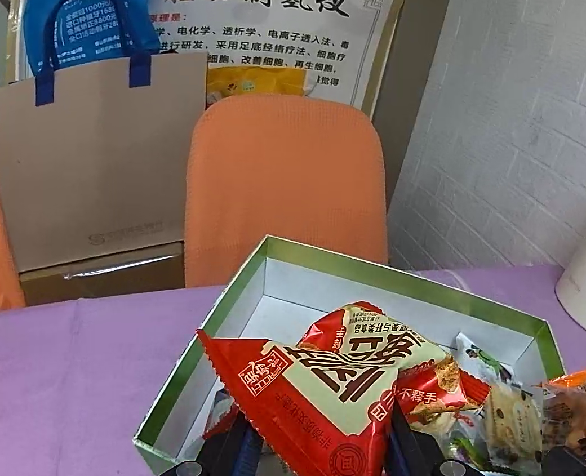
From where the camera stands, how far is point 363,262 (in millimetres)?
290

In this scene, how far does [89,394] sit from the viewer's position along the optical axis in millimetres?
218

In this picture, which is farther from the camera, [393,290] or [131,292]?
[131,292]

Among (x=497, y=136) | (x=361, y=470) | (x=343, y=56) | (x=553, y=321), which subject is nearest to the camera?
(x=361, y=470)

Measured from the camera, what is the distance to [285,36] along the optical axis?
75.6 centimetres

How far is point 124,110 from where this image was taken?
536 millimetres

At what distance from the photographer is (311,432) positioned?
84 mm

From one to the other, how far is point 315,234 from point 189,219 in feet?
0.719

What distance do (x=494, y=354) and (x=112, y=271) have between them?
0.656 meters

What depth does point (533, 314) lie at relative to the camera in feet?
1.232

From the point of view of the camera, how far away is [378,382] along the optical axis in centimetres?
10.0

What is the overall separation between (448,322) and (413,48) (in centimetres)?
83.1

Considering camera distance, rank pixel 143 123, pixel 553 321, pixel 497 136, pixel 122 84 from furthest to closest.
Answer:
pixel 497 136
pixel 143 123
pixel 122 84
pixel 553 321

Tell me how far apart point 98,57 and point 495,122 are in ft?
2.768

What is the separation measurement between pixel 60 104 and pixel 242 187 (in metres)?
0.374

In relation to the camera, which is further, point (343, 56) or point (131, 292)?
point (343, 56)

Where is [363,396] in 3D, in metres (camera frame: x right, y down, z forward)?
(0.021, 0.047, 0.095)

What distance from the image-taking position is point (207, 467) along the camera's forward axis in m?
0.070

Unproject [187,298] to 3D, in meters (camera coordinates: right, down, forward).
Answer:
(-0.103, 0.056, 0.324)

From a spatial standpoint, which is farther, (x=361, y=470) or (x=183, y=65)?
(x=183, y=65)

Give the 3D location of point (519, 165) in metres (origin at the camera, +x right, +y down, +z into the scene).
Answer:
(0.460, -0.177, 0.606)

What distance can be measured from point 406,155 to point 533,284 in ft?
2.129

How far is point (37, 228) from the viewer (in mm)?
549
